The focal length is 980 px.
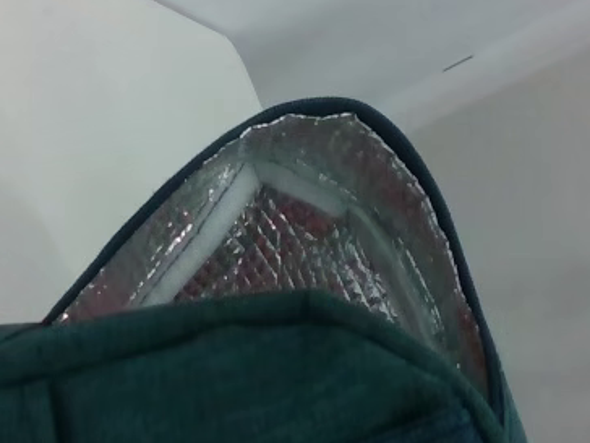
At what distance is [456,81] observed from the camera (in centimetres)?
124.4

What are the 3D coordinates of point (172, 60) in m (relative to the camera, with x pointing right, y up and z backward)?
(-0.086, 0.113, -0.702)

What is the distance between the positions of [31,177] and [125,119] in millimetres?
135

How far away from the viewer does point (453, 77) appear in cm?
121.1

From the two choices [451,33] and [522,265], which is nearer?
[451,33]

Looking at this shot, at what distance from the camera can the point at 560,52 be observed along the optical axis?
131.7cm

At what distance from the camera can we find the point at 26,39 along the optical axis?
508 mm

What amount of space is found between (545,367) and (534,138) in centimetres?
31.8

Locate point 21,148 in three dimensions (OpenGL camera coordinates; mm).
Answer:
(-128, 34, -461)

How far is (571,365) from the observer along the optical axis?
54.76 inches

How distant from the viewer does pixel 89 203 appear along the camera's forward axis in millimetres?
504

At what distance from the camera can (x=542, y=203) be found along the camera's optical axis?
53.99 inches

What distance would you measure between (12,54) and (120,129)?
0.097 metres

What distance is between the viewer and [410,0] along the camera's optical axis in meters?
0.904

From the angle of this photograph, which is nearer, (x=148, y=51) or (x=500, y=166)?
(x=148, y=51)

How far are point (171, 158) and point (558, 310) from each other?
0.889m

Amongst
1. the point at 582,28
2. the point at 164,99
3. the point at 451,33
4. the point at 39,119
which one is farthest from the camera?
the point at 582,28

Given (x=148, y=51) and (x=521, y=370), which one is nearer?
(x=148, y=51)

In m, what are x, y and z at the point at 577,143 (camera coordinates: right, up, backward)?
(0.375, 0.102, -1.356)

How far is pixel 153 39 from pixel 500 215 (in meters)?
0.805

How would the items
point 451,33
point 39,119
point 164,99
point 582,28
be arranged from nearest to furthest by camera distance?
point 39,119
point 164,99
point 451,33
point 582,28

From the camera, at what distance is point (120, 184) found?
546 millimetres

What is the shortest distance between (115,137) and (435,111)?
0.838 m
